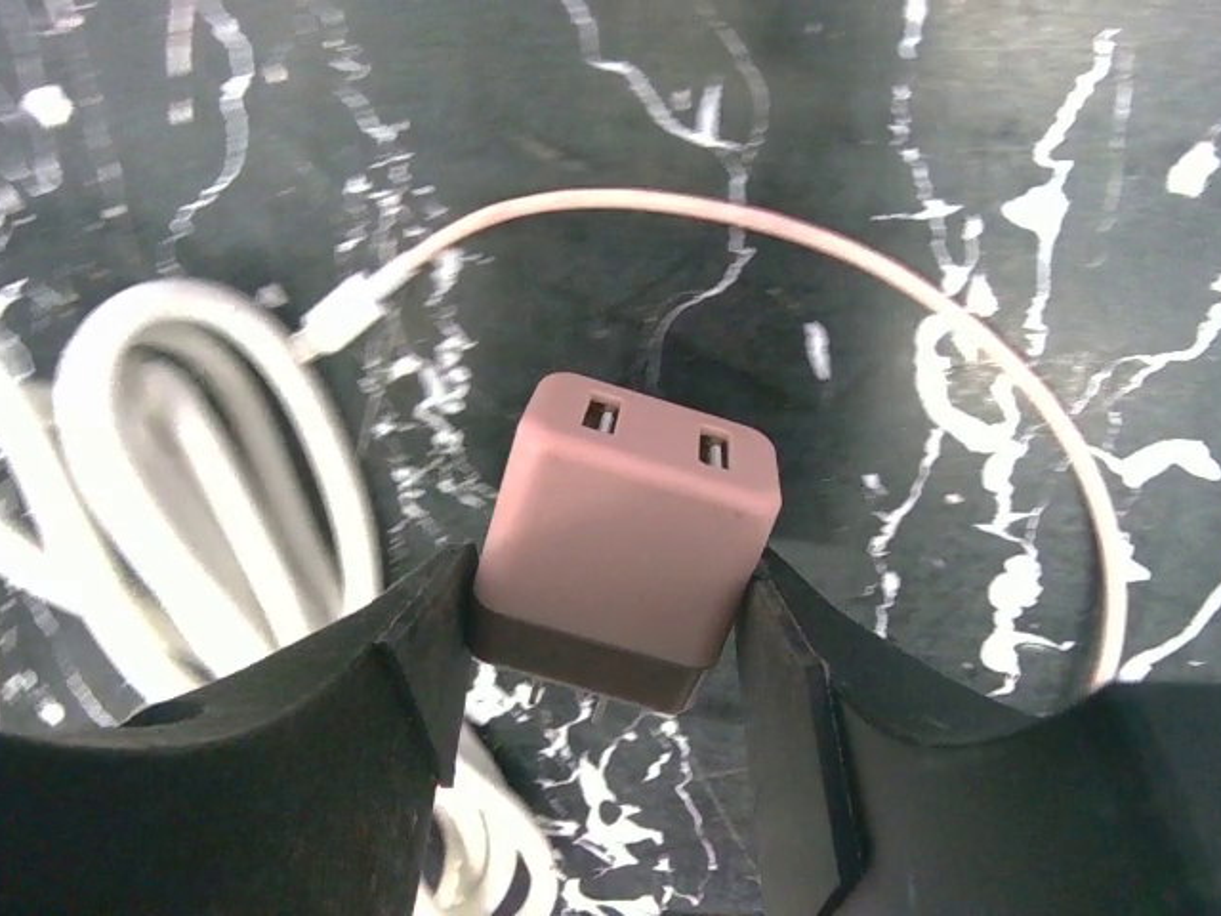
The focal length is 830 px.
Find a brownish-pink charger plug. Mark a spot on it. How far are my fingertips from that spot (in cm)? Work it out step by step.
Where the fingertips would meet: at (604, 564), depth ≈ 14.9 cm
Brownish-pink charger plug: at (638, 506), depth ≈ 11.9 cm
Forward = object depth − fingertip depth = 11.9 − 14.9 = -3.0 cm
Right of the fingertips ≈ 0.6 cm
Down from the fingertips ≈ -1.2 cm
Total distance = √(forward² + right² + down²) = √((-3.0)² + 0.6² + (-1.2)²) = 3.3 cm
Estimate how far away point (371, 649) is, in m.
0.094
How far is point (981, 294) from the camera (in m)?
0.133
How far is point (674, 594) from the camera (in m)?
0.126
